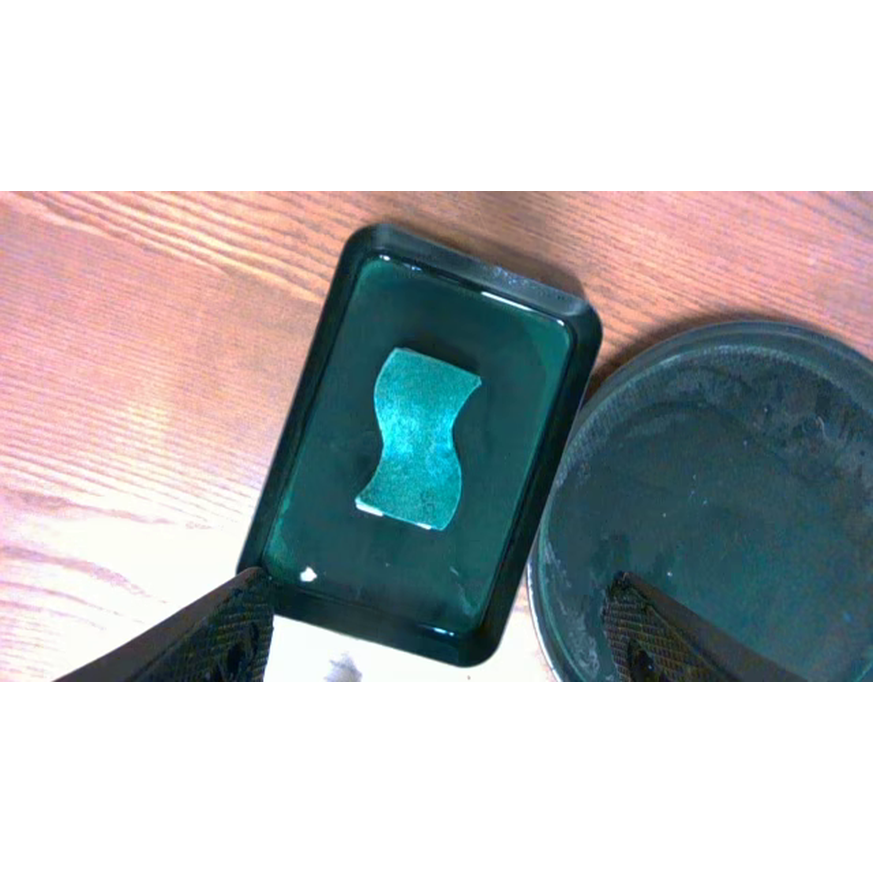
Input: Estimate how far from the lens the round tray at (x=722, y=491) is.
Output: 35.8 cm
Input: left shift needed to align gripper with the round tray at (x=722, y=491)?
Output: no
